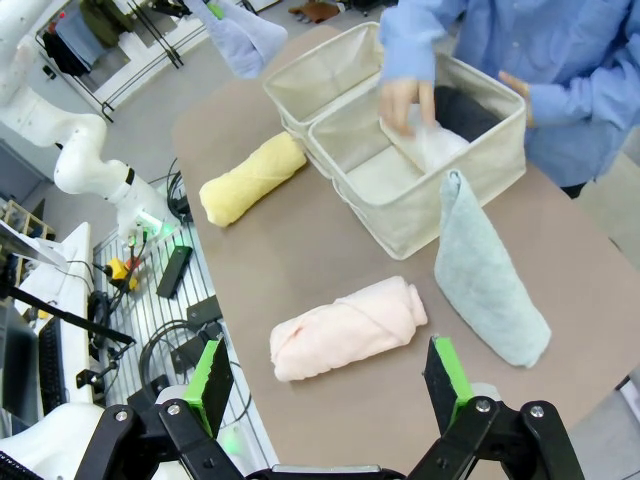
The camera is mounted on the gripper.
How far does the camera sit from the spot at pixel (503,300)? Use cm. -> That's 38.1cm.
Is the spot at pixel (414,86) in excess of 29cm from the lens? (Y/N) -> Y.
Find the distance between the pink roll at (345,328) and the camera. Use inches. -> I'd estimate 17.7in.
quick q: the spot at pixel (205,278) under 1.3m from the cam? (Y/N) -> Y.
